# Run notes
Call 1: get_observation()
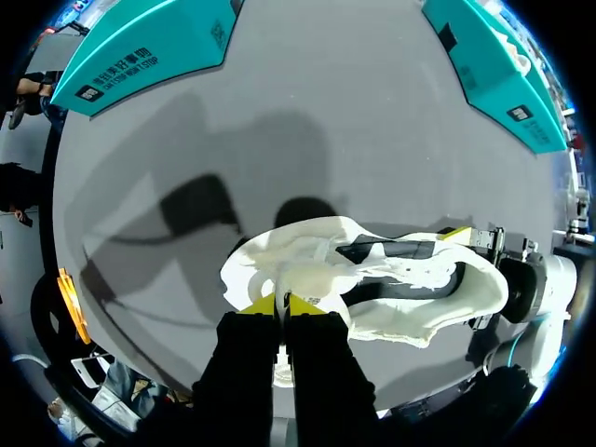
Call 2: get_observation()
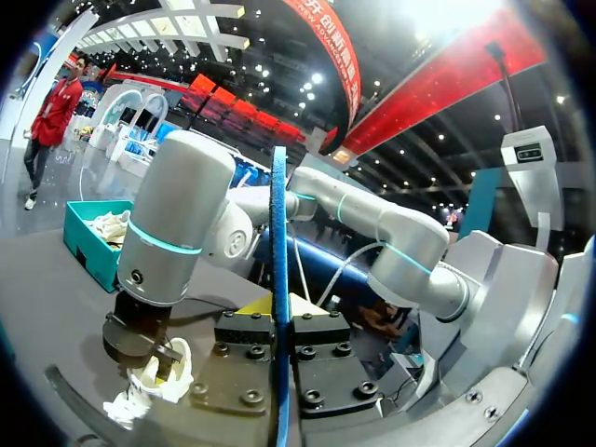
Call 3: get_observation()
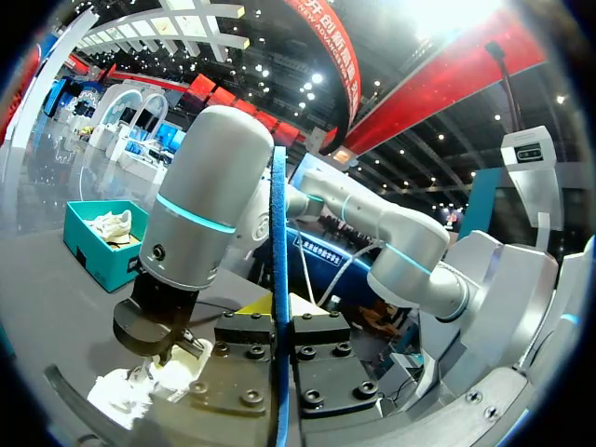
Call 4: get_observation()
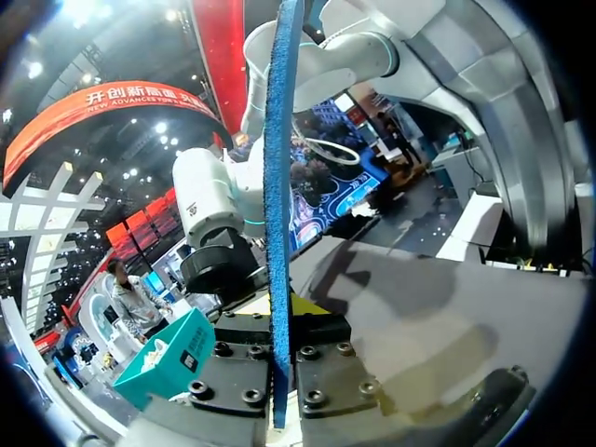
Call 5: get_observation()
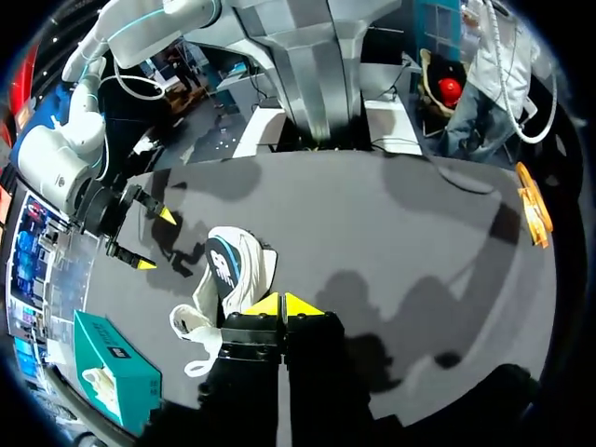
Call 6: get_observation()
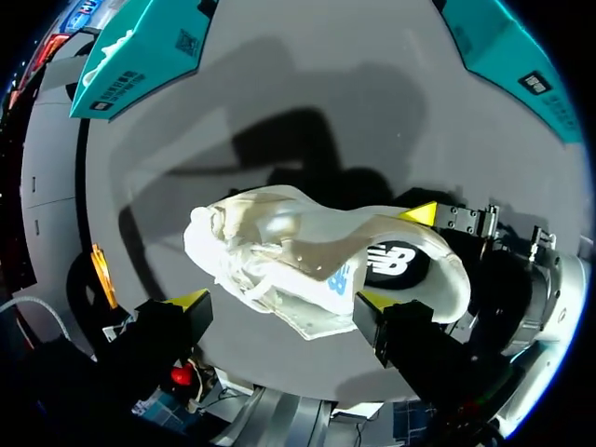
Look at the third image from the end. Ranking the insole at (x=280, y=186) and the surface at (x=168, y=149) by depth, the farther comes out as the surface at (x=168, y=149).
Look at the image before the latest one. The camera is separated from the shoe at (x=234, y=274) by 26 cm.
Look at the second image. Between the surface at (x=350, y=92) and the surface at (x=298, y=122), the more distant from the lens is the surface at (x=298, y=122).
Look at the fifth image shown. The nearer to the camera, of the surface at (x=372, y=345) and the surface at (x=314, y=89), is the surface at (x=372, y=345).
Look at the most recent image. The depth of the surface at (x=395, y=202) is 19 cm.
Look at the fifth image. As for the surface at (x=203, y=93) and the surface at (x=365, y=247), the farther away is the surface at (x=203, y=93).
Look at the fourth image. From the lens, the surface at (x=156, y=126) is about 386 cm away.
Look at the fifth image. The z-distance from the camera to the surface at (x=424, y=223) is 31 cm.
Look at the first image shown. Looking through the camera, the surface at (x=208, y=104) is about 21 cm away.
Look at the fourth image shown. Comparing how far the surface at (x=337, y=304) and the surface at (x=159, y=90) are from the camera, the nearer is the surface at (x=337, y=304).
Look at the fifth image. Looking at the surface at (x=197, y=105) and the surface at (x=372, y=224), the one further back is the surface at (x=197, y=105).
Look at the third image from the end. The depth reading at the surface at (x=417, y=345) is 18 cm.
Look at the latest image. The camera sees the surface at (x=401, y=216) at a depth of 15 cm.
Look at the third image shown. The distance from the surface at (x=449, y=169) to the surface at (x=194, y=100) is 945 cm.
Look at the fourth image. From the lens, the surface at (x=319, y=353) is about 7 cm away.
